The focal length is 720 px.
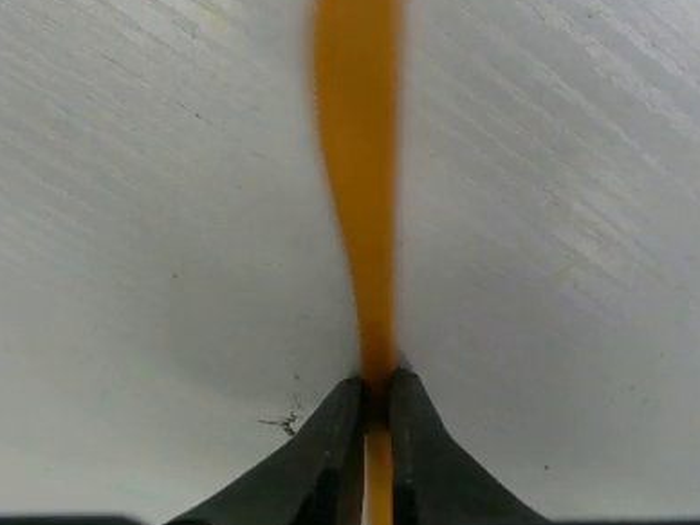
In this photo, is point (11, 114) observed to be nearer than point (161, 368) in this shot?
Yes

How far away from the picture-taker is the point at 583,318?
13.3cm

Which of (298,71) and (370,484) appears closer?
(298,71)

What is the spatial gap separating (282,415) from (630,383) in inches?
2.85

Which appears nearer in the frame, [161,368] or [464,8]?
[464,8]

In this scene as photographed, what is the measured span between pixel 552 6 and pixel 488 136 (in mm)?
22

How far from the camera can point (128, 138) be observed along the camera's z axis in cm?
12.0

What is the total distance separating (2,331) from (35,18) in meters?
0.06

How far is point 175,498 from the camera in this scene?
0.274 ft

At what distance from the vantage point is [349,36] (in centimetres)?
10.8

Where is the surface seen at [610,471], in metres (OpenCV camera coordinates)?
(0.059, 0.047, 0.154)

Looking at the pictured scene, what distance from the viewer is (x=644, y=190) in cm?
11.7

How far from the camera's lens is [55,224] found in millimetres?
131

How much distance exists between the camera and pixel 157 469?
16.4cm

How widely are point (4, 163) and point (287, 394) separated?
0.07m

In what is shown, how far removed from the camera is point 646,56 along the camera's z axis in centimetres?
10.6

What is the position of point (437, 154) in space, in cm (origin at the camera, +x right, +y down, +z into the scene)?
(1.5, -1.8, 11.7)
